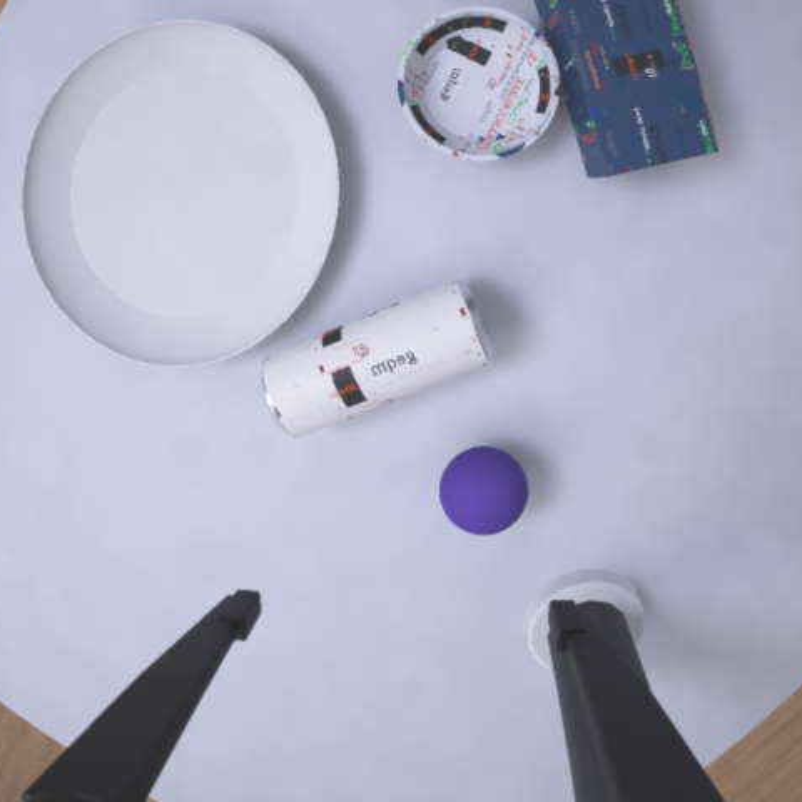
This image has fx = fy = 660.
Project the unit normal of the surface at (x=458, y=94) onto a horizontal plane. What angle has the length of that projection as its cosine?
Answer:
about 90°
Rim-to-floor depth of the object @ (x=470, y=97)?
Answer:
about 0.9 inches
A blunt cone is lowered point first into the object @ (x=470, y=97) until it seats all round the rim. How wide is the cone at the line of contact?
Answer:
about 3.3 inches
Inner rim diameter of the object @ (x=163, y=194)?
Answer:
about 8.5 inches
